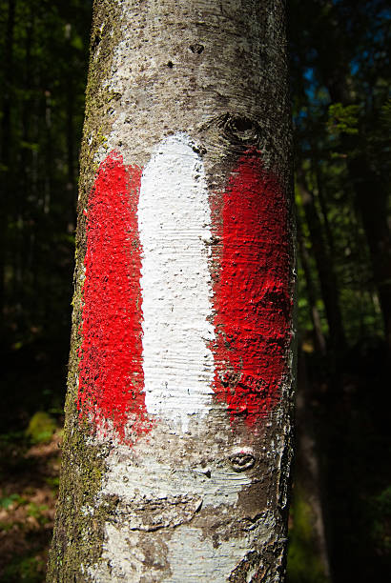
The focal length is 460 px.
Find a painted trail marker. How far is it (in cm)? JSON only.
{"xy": [178, 293], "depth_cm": 30.0}
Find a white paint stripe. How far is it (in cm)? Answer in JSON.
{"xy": [175, 282], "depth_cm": 30.1}
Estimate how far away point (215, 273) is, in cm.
30.5
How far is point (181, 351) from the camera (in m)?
0.298
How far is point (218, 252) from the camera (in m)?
0.307
